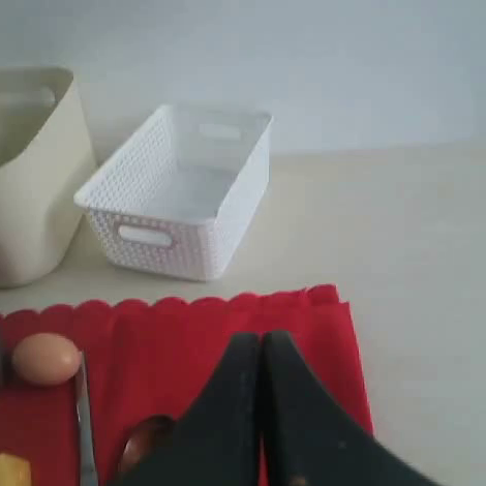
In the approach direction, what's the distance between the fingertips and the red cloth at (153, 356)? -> Around 27.5 centimetres
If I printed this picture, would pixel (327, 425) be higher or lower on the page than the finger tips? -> Lower
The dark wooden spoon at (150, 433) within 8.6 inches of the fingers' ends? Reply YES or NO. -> NO
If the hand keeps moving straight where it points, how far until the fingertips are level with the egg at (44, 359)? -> Around 24.9 centimetres
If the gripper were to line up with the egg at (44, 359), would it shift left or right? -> Left
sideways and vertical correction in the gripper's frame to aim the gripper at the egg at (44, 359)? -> 16.5 centimetres left and 16.9 centimetres down
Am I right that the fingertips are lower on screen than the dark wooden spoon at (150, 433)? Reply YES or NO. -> NO
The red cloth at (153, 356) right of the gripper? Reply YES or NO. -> NO
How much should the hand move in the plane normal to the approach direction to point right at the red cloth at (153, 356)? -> 8.5 centimetres left and 18.5 centimetres down
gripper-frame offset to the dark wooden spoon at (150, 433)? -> 7.5 centimetres left, 20.2 centimetres down and 20.3 centimetres forward
